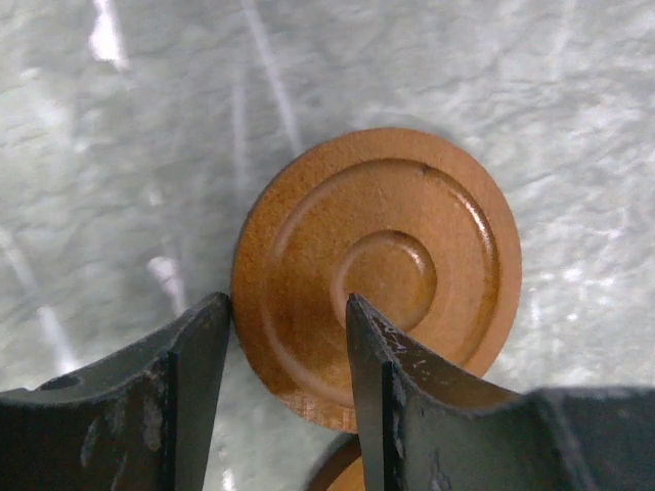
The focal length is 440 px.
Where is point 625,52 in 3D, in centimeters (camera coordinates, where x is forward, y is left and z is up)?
(18.7, -12.3, 7.9)

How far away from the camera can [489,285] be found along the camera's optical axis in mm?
169

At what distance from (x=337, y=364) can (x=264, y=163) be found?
75mm

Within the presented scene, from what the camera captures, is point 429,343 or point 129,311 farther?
point 429,343

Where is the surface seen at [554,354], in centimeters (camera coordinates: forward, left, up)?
(19.7, -9.9, -4.8)

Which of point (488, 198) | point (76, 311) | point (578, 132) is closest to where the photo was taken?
point (76, 311)

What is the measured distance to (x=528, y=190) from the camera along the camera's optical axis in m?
0.182

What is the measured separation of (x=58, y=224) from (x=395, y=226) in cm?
11.0

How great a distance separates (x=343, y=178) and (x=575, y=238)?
0.361ft

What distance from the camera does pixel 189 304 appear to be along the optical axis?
0.148 m

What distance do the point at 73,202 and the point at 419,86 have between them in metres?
0.124

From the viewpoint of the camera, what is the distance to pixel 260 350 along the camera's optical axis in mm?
148

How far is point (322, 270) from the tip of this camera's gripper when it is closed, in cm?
1.6

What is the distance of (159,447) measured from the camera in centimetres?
7.8

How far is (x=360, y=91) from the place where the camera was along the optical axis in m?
0.156

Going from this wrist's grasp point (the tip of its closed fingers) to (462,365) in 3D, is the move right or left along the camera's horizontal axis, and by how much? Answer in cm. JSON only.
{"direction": "right", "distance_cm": 6.5}

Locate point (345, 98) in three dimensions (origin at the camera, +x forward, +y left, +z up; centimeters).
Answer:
(15.5, -0.6, 5.1)

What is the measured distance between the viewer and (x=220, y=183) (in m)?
0.146

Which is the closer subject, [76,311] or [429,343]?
[76,311]

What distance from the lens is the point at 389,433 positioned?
77 millimetres

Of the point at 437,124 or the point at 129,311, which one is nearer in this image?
the point at 129,311

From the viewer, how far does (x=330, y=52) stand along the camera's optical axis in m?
0.151

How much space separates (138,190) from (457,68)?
0.401 feet

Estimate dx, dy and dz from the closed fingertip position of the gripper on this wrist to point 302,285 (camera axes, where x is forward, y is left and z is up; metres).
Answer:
(0.004, -0.005, 0.004)

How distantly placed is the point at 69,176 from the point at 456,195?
0.129 meters

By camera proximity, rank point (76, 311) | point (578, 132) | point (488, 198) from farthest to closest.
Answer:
point (578, 132) > point (488, 198) > point (76, 311)

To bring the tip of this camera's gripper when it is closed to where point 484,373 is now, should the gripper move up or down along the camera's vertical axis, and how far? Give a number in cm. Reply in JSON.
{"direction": "down", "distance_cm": 3.1}
